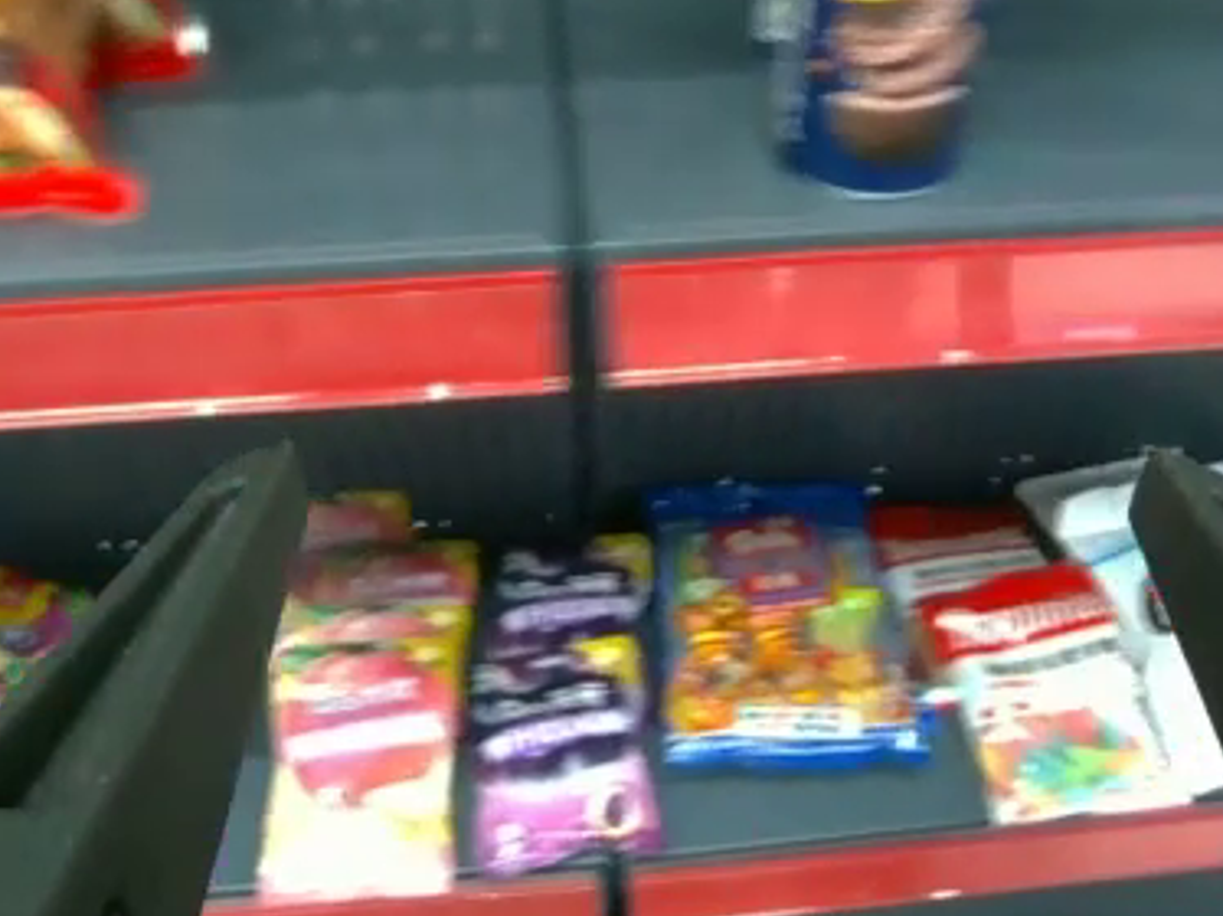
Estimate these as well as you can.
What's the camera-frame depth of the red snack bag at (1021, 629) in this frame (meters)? 0.733 meters
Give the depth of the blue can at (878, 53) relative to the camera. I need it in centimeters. 35.2 centimeters
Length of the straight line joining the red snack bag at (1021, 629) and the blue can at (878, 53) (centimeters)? 47.7 centimeters
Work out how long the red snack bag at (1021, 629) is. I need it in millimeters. 169 millimeters
